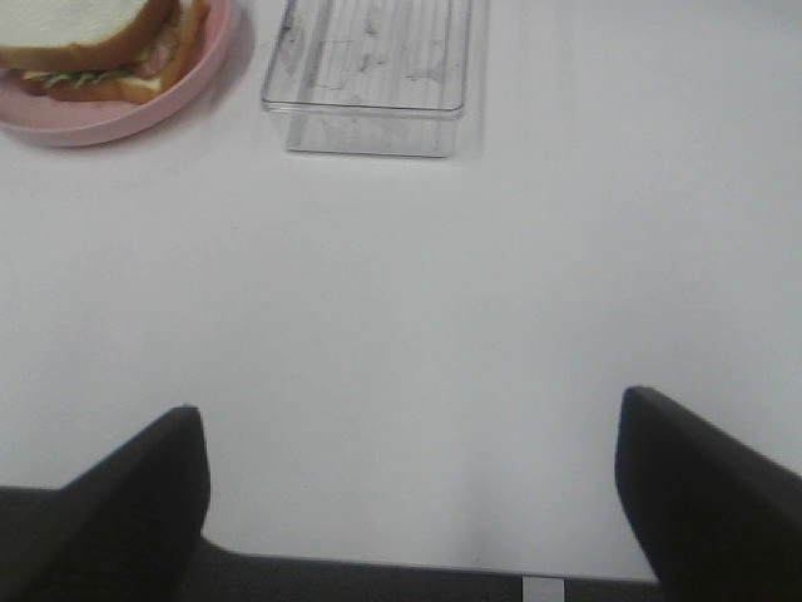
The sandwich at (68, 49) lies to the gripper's left.
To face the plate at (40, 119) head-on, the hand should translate 10 in to the left and 1 in up.
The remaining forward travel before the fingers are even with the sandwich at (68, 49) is 14 in.
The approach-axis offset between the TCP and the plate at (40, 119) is 15 in.
